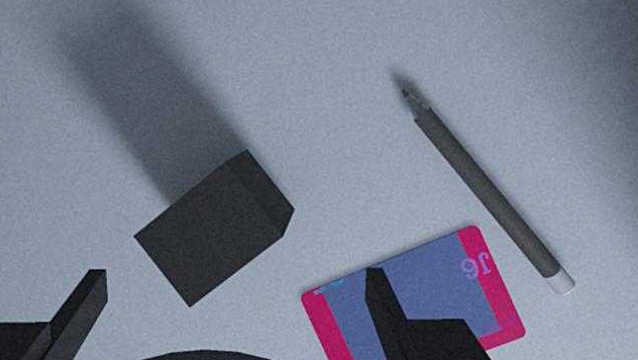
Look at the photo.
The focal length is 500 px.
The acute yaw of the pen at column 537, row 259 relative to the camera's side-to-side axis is 51°.
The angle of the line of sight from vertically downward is 10°.
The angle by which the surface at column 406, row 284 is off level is 0°.
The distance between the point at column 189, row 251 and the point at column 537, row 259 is 14.3 cm.
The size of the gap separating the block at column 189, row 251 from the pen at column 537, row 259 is 6.5 cm.
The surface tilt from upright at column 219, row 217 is 90°.
